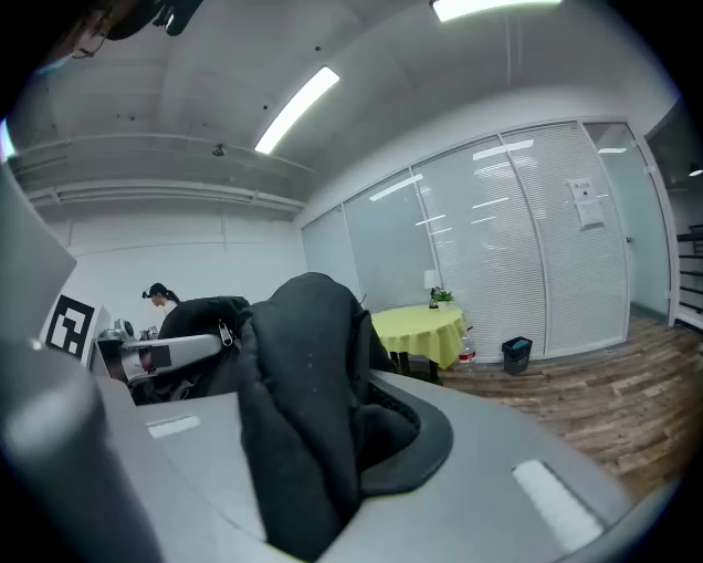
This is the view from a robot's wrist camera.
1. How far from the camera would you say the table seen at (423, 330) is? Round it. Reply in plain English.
In camera coordinates, the table seen at (423, 330) has a depth of 3 feet.
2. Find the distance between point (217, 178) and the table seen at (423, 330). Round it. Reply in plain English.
The actual distance between point (217, 178) and the table seen at (423, 330) is close to 11 feet.
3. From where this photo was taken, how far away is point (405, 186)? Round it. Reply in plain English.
In this image, the depth of point (405, 186) is roughly 6 feet.
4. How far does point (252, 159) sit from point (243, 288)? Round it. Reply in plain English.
Measured point to point, point (243, 288) and point (252, 159) are 7 feet apart.
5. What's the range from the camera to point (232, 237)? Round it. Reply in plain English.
The image puts point (232, 237) at a depth of 8 feet.
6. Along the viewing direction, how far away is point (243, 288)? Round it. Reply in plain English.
The camera sees point (243, 288) at a depth of 8 feet.
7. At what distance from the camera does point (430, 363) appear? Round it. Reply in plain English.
The camera is separated from point (430, 363) by 5 feet.
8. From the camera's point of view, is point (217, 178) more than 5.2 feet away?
Yes.
